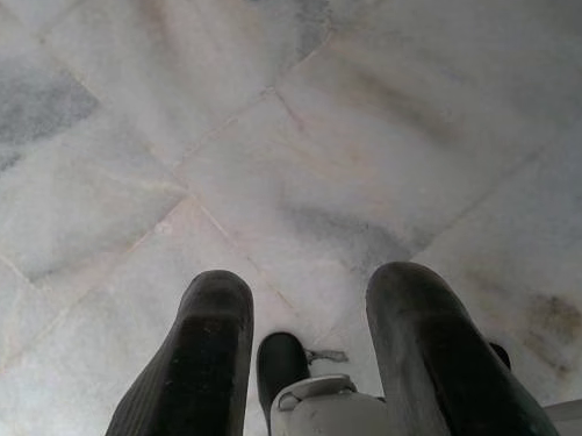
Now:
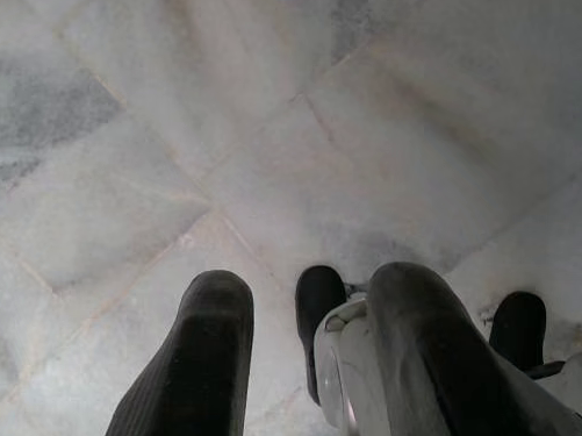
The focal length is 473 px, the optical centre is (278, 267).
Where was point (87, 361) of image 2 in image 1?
[63, 352]
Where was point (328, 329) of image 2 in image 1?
moved
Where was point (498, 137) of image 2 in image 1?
[460, 121]
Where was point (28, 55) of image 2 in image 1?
[11, 58]
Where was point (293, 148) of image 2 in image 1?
[264, 136]
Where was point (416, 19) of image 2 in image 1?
[375, 18]
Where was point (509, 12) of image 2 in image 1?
[459, 10]
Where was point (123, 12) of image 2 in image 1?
[102, 18]
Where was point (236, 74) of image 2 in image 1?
[208, 71]
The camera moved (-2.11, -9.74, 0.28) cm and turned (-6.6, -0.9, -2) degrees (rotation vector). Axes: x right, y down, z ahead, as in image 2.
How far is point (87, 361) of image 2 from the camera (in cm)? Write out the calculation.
Same point in image 1: (63, 352)
Lens distortion: small
With the camera's turn undone = (63, 352) rotated by (6.6, 0.9, 2) degrees = (73, 289)
Parallax in y = 289 - 361 = -72 px
Pixels from centre = 289 - 267 = 22 px
Depth = (focal length × move down - pixels from centre × move ahead) / parallax = (473 × (-9.74) - 22 × 0.28) / (-72) = (-4607.02 - 6.16) / (-72) = -4613.18 / (-72) = 64.1 cm
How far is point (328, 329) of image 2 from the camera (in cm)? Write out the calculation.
Same point in image 1: it moved, so can't triangulate
Depth by eye ≈ 34.6 cm
